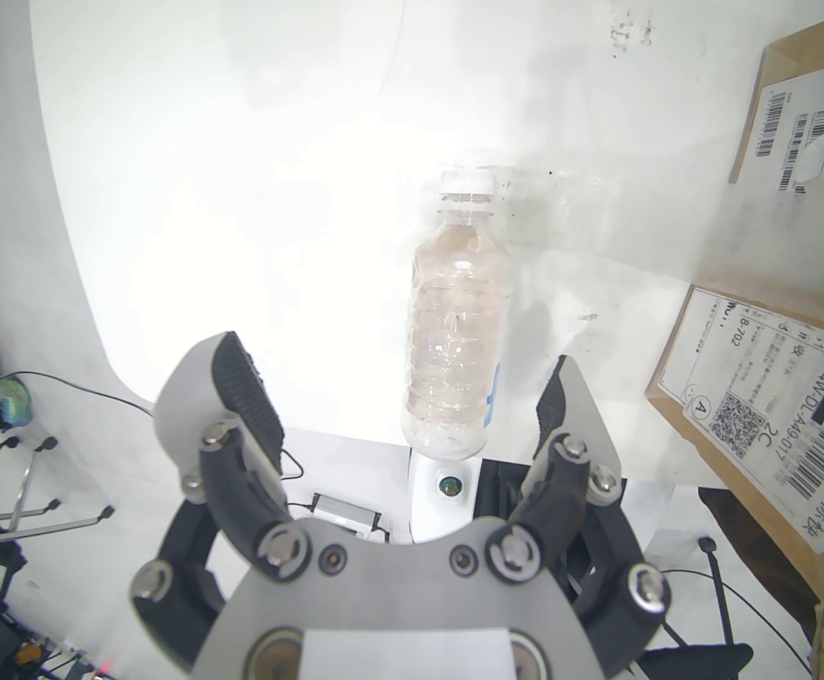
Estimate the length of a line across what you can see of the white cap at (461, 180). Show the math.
Physical span ≈ 2.8 cm
Opposite edges: (440, 180), (494, 182)
Apparent span = √((494 − 440)² + (182 − 180)²) = 54 px
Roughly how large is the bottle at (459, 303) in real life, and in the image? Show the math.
Physical span ≈ 17.7 cm
Opposite edges: (446, 459), (471, 169)
Apparent span = √((471 − 446)² + (459 − 169)²) = 291 px
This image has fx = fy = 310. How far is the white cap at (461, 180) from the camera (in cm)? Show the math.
Depth = focal length × physical span / apparent span = 310 × 2.8 / 54 = 16.1 cm
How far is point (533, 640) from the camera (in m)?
0.05
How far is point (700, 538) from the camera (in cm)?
114.3
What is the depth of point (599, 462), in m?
0.09
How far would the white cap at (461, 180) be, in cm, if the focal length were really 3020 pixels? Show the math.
Depth = focal length × physical span / apparent span = 3020 × 2.8 / 54 = 156.6 cm
